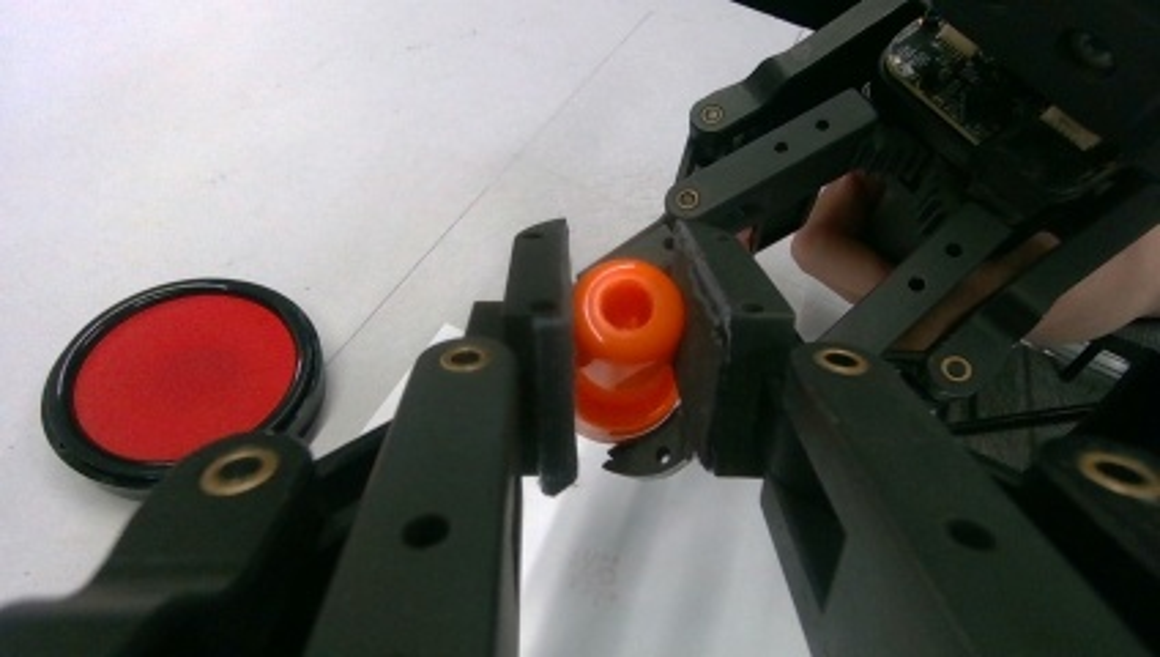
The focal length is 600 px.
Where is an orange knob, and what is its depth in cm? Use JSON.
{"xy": [625, 297], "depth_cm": 10.0}
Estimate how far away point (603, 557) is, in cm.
17.1
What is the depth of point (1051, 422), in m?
0.845
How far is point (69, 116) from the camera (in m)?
0.232
